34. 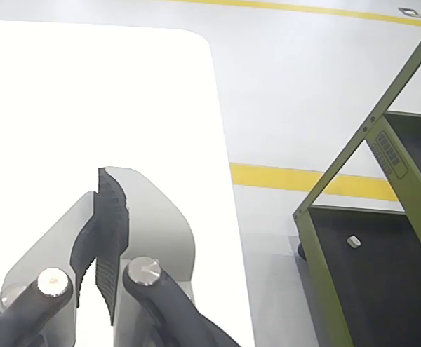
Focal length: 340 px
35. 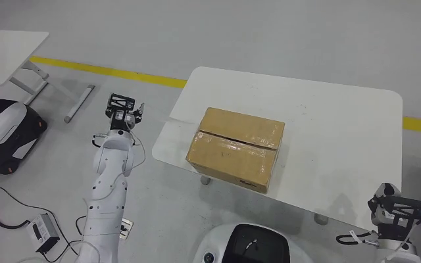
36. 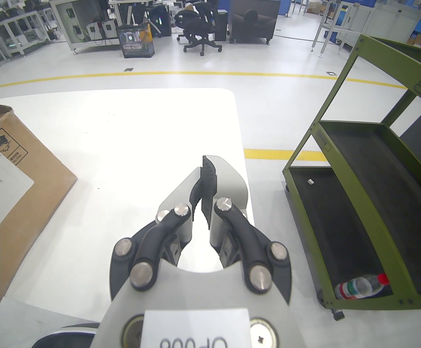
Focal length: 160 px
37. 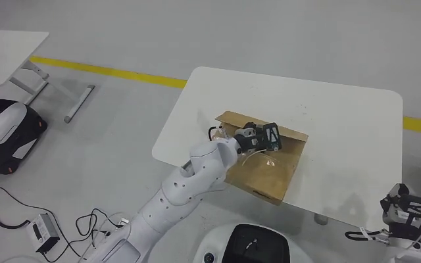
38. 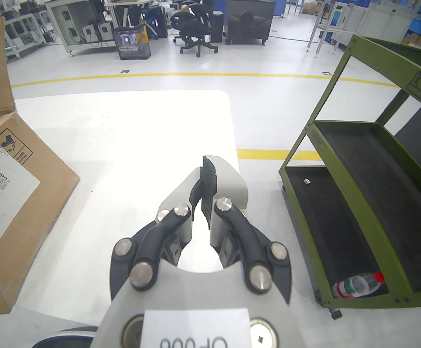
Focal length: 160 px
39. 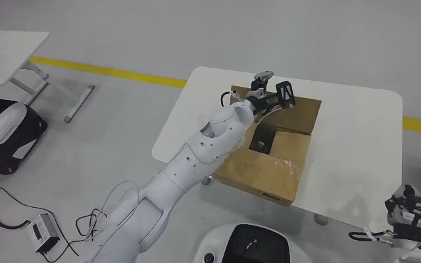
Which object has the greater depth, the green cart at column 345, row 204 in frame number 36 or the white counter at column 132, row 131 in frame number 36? The green cart.
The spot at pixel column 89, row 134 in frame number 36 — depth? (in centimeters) 40.6 cm.
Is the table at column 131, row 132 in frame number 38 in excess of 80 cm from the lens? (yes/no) No.
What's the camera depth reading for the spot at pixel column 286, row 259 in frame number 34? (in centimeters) 108.6 cm.
